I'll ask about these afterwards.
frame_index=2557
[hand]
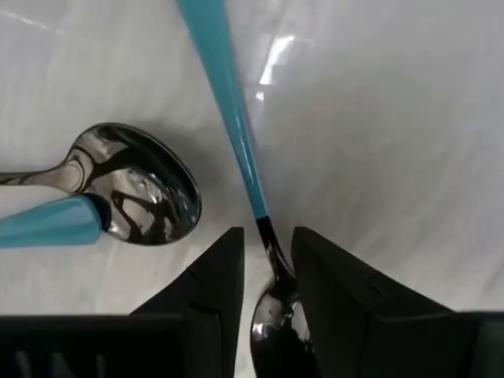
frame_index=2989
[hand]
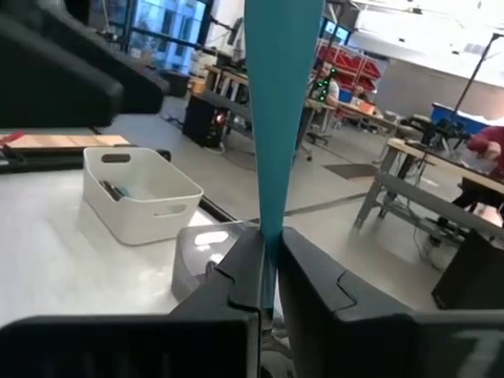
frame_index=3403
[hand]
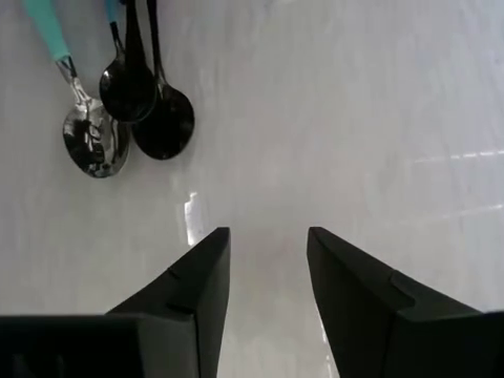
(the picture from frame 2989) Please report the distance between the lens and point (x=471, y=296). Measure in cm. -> About 210.8 centimeters
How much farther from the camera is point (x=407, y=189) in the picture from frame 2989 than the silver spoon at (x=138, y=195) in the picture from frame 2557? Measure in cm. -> 274.2 centimeters
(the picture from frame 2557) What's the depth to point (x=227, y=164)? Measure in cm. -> About 10.1 centimeters
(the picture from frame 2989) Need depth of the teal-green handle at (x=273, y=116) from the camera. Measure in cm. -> About 8.3 centimeters
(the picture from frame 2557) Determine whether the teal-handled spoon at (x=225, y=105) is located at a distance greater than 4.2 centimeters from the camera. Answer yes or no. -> Yes
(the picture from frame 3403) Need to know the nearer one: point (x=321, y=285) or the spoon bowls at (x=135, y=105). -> Point (x=321, y=285)
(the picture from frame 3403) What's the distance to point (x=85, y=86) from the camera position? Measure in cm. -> About 21.2 centimeters
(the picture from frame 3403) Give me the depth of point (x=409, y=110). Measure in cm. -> About 22.4 centimeters
